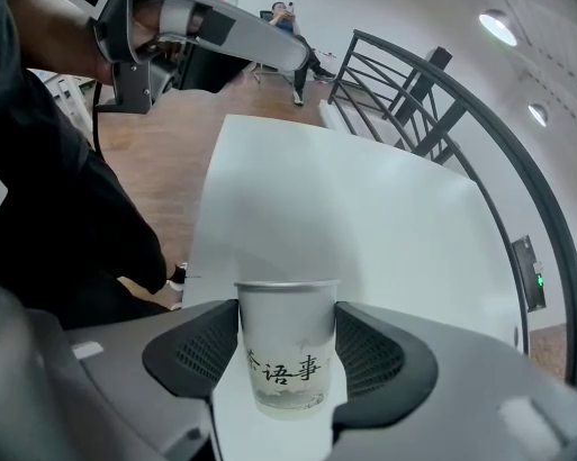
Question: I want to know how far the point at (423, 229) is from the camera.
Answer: It's about 24.2 cm away.

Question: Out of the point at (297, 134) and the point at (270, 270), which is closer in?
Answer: The point at (270, 270) is closer to the camera.

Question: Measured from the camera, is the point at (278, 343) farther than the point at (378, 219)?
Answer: No.

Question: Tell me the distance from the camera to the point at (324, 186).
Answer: It's about 23.2 cm away.

